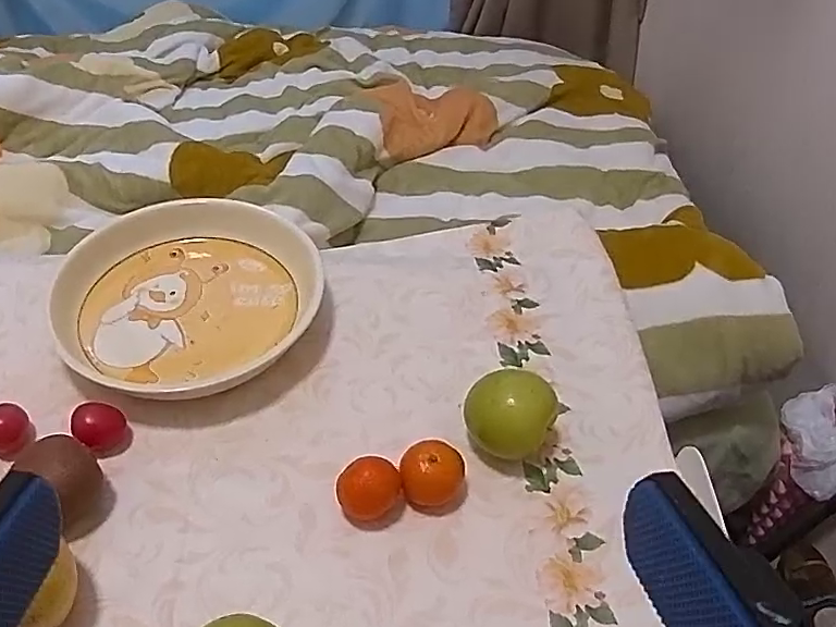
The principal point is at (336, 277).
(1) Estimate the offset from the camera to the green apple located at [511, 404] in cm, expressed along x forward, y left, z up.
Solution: (36.1, -9.5, -6.3)
